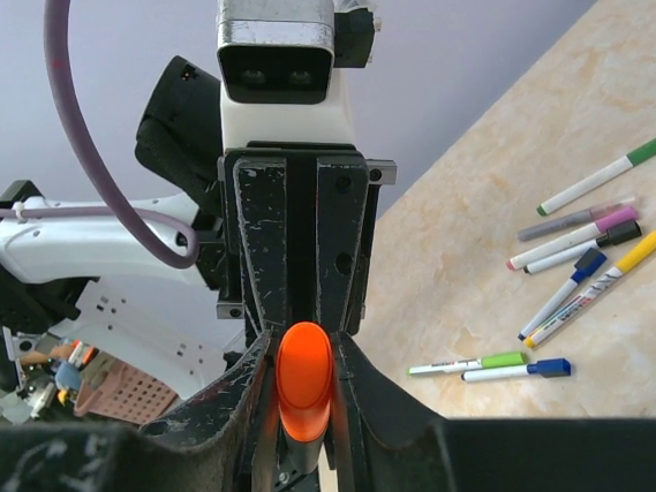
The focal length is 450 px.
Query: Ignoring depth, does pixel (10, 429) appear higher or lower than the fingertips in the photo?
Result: lower
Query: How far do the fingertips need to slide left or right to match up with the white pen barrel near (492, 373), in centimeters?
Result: 16.7 cm right
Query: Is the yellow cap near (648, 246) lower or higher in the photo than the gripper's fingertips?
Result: higher
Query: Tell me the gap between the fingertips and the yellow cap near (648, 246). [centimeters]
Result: 34.9 cm
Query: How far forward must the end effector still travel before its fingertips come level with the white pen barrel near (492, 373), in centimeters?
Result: 11.8 cm
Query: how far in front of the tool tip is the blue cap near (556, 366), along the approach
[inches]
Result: 3.9 in
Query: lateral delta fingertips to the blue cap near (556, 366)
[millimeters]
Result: 200 mm right
